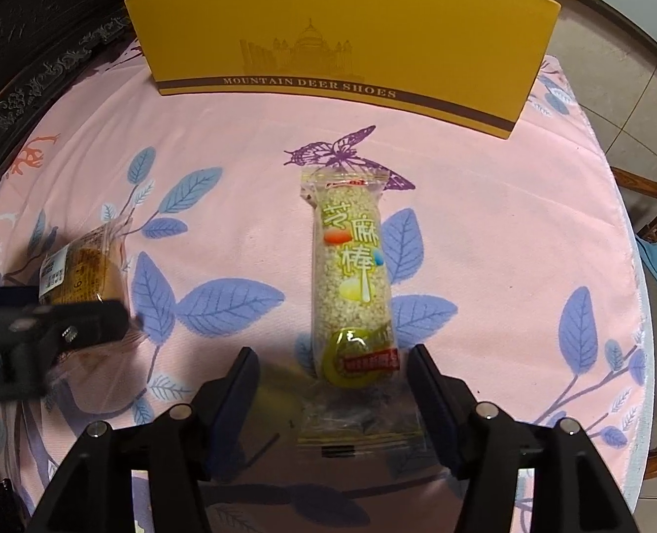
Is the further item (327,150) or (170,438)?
(327,150)

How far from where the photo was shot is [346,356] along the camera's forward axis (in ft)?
0.337

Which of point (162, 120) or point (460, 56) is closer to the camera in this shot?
point (460, 56)

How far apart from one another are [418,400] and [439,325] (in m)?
0.041

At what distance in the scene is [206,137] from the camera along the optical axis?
0.648 feet

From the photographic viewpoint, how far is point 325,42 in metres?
0.166

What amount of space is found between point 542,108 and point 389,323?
0.926 feet

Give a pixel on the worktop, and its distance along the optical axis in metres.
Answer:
(508,230), 0.151 metres

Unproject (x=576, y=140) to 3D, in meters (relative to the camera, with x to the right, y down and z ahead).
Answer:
(0.229, -0.120, 0.192)

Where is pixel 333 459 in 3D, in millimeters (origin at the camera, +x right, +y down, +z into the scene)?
(2, 77, 104)

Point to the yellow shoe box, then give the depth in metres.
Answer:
[343, 35], 0.157 metres

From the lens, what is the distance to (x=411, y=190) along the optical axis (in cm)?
16.5

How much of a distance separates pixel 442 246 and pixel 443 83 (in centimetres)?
11.7

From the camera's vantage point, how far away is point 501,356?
0.390 feet

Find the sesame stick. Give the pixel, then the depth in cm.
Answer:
[353, 281], 11.3 cm

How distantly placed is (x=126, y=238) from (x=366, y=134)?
17.0 centimetres

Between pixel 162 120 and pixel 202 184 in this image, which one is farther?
pixel 162 120

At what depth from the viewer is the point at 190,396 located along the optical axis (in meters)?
0.116

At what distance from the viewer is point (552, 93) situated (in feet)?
0.775

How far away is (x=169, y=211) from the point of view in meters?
0.166
